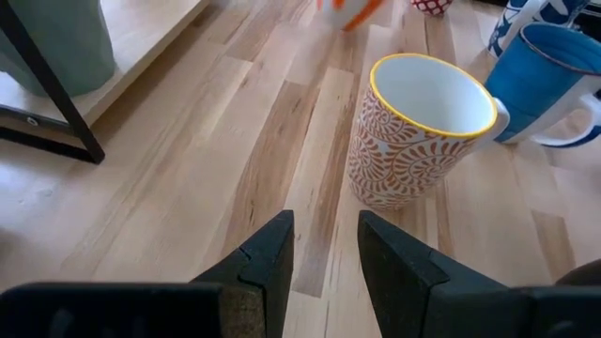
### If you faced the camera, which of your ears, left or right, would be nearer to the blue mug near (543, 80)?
Left

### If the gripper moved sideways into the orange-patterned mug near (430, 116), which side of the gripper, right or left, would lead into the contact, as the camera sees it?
Right

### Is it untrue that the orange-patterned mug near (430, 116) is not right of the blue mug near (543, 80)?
No

